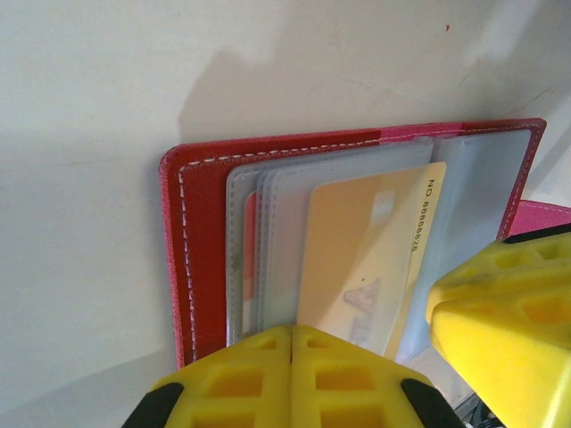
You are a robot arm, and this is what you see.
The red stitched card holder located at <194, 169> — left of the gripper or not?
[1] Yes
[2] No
1
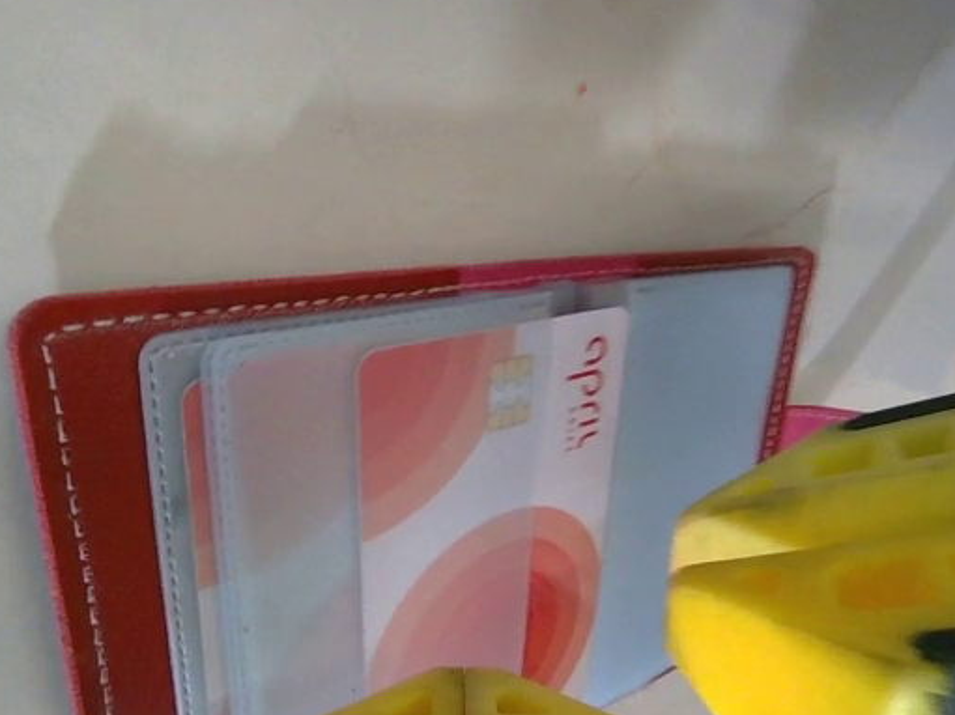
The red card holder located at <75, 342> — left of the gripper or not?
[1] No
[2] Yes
2
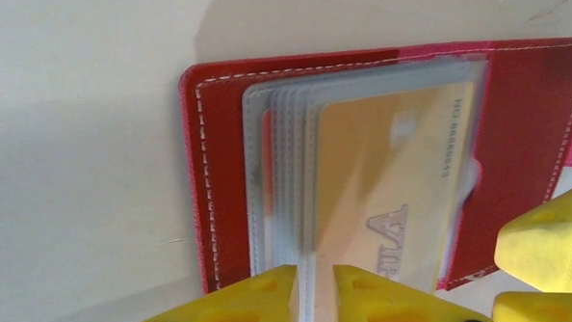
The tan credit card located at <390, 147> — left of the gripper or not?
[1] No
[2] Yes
1
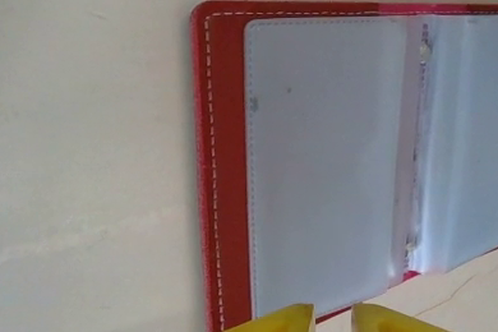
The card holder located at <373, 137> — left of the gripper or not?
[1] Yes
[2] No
2
